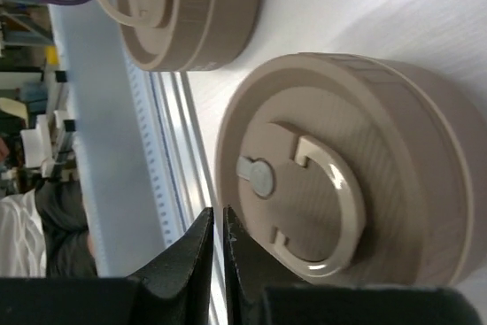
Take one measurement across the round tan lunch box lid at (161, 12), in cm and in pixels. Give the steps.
Physical size ~ 10.2 cm
Edges: (107, 12), (257, 12)
Size in pixels = 257 - 107 = 150 px
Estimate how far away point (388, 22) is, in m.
0.159
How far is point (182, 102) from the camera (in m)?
0.342
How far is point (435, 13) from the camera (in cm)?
14.2
